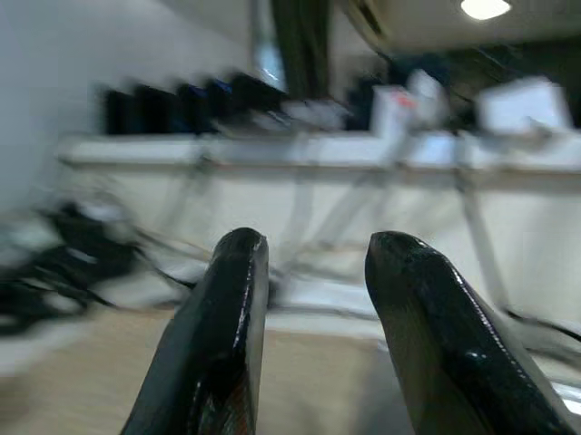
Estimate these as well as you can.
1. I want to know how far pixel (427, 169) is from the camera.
42.2 cm
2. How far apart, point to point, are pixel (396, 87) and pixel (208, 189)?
31.8 cm
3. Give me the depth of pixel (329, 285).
49.6 cm
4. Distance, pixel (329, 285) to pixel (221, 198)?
21.4 cm
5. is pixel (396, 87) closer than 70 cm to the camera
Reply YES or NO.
YES
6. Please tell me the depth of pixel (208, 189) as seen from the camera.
58.7 cm
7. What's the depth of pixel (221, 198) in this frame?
57.0 cm
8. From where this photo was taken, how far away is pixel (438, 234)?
43.2 cm
